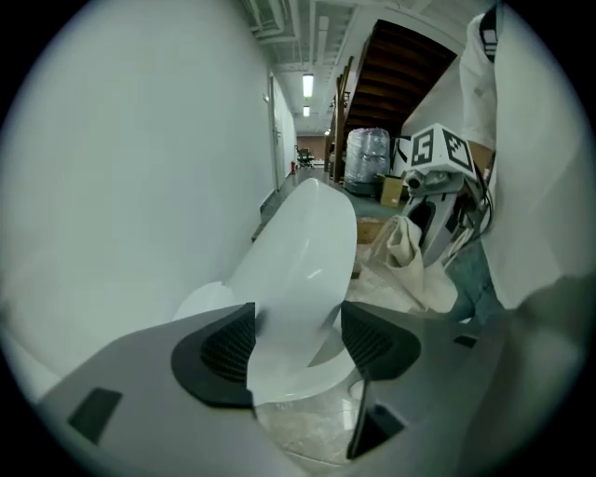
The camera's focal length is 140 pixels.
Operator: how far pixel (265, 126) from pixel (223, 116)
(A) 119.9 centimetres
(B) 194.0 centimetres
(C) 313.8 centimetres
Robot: (A)
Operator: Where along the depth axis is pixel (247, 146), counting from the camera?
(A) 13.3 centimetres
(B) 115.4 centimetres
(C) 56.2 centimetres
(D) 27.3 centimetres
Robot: (B)
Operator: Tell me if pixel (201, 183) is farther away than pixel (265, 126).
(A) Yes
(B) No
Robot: (B)
